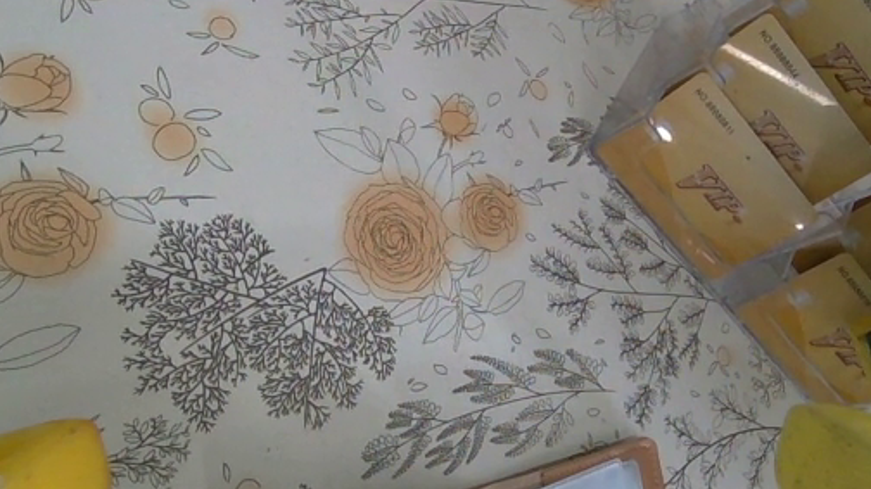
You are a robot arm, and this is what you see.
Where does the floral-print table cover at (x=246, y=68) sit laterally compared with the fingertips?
61 millimeters left or so.
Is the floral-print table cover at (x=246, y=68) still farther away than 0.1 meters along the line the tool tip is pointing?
Yes.
